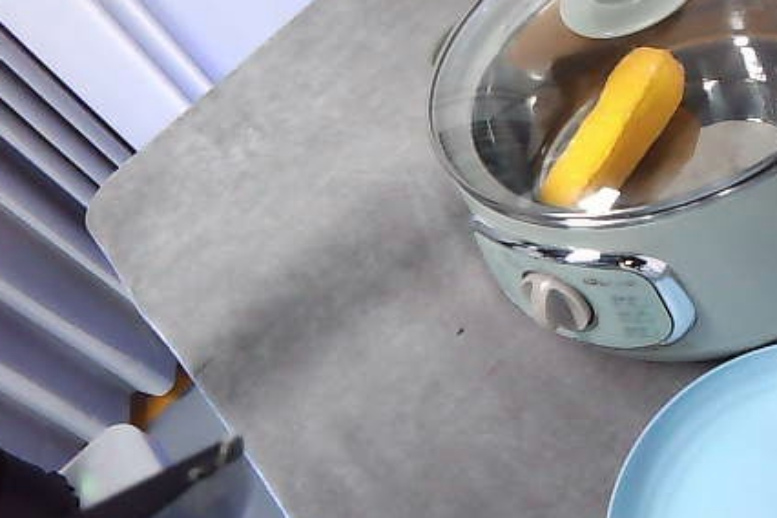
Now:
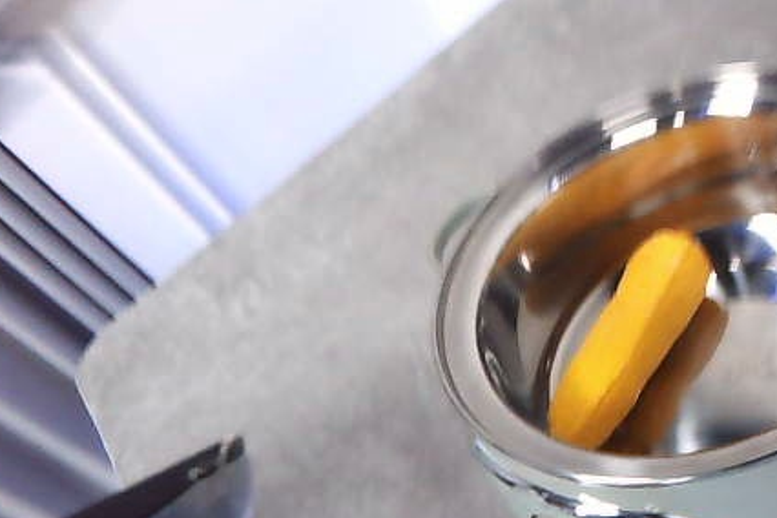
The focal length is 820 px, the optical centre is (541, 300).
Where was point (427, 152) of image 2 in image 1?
[417, 2]
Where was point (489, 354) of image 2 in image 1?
[485, 149]
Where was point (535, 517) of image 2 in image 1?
[526, 273]
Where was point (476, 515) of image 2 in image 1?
[470, 314]
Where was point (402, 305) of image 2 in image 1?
[396, 141]
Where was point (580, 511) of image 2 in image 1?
[564, 259]
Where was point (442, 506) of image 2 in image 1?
[439, 306]
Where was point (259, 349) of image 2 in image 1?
[262, 186]
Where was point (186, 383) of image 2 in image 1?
[194, 219]
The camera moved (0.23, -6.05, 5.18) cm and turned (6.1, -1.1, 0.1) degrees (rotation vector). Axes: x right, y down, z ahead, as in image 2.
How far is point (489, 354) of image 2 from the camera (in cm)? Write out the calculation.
In image 1: (485, 149)
Lens distortion: small
Corrected for the turn = (485, 149) rotated by (-6.1, 1.1, -0.1) degrees = (501, 238)
Disparity in y = 238 - 354 = -116 px
Pixels from centre = 238 - 300 = -62 px
Depth = (focal length × move down - pixels from centre × move ahead) / disparity = (820 × (-6.05) - (-62) × 5.18) / (-116) = (-4961 - (-321.16)) / (-116) = -4639.84 / (-116) = 40.0 cm
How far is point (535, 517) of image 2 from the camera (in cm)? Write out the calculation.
In image 1: (526, 273)
Lens distortion: small
Corrected for the turn = (526, 273) rotated by (-6.1, 1.1, -0.1) degrees = (542, 360)
Disparity in y = 360 - 517 = -157 px
Pixels from centre = 360 - 300 = 60 px
Depth = (focal length × move down - pixels from centre × move ahead) / disparity = (820 × (-6.05) - 60 × 5.18) / (-157) = (-4961 - 310.8) / (-157) = -5271.8 / (-157) = 33.6 cm
